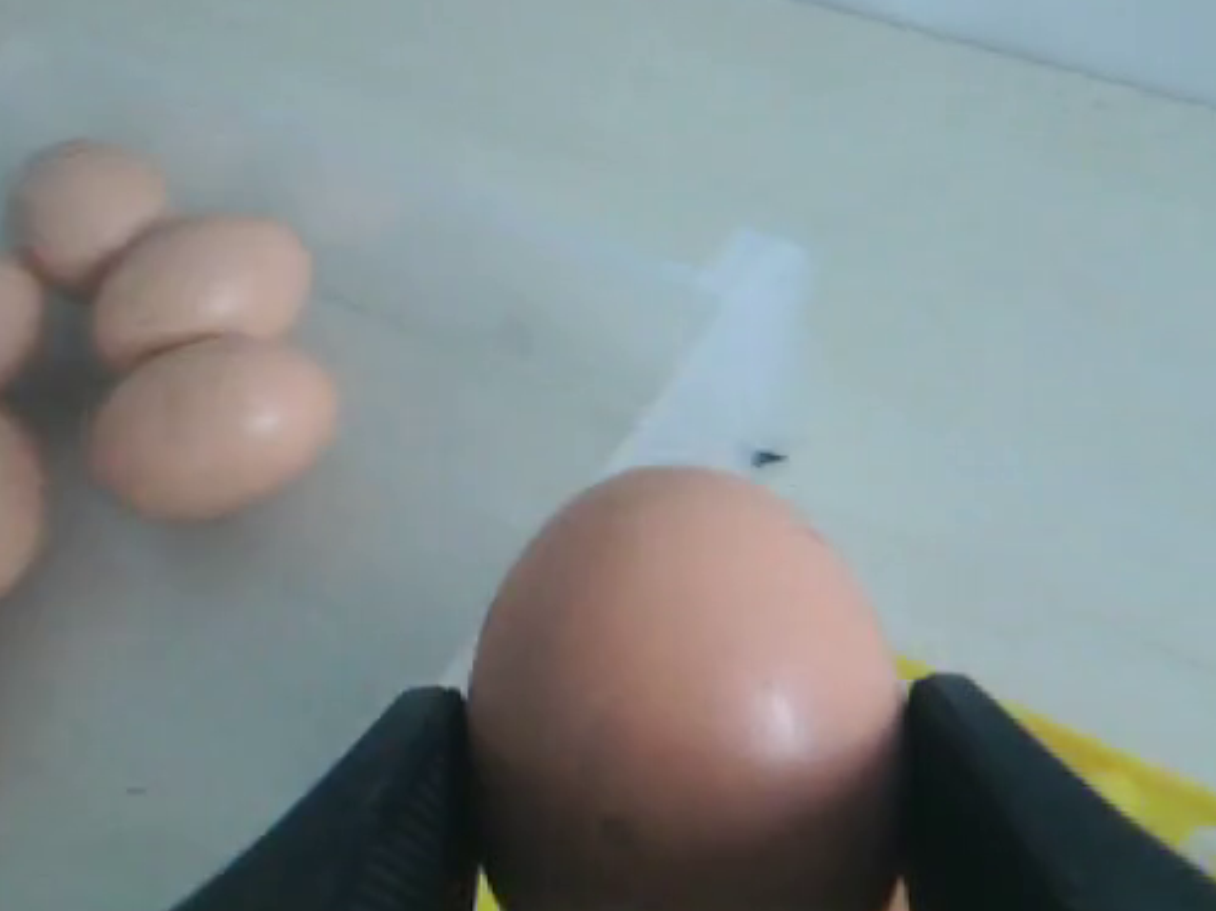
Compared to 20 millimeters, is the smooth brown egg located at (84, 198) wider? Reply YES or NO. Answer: YES
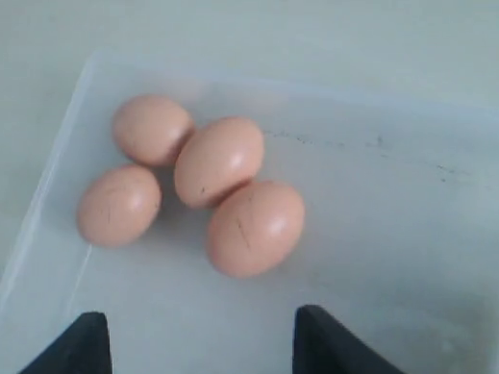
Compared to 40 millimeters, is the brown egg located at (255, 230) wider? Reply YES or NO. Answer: YES
